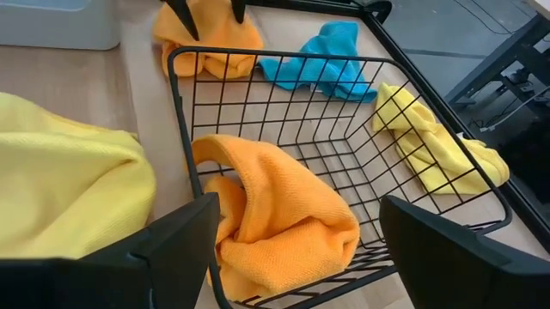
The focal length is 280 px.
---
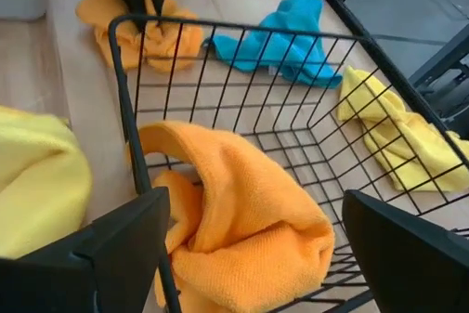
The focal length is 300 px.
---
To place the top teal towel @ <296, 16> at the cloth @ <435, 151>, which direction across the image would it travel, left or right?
Right
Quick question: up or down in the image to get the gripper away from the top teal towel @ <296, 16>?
Down
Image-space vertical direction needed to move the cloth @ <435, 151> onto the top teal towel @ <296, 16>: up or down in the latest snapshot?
Up
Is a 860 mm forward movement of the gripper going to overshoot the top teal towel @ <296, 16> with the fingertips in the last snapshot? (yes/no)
Yes
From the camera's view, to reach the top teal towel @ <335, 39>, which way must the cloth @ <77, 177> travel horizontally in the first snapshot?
Right
